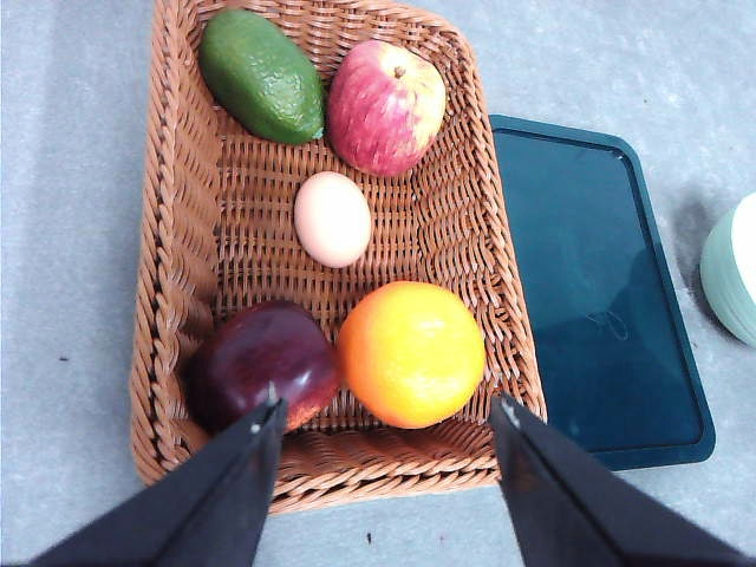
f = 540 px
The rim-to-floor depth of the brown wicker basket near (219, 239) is 5.6 cm.
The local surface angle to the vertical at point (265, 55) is 75°.
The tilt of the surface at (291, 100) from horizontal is 39°.
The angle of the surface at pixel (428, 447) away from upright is 21°.
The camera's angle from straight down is 29°.
